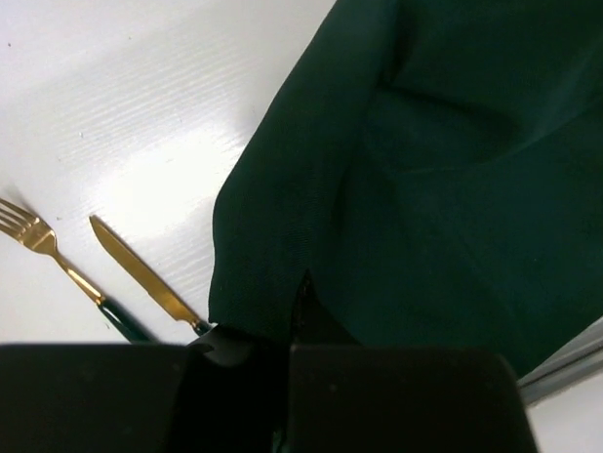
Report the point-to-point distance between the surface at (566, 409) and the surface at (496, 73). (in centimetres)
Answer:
32.3 centimeters
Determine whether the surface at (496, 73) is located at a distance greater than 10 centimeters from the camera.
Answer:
yes
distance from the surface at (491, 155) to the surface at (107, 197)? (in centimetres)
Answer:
28.6 centimeters
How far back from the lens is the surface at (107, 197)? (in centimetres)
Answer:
28.5 centimeters
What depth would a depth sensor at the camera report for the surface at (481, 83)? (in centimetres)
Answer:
25.5 centimeters
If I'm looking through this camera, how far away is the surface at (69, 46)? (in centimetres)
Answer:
26.2 centimeters
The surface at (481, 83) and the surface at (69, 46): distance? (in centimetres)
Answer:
28.0 centimeters
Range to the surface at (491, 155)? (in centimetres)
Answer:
28.2 centimeters
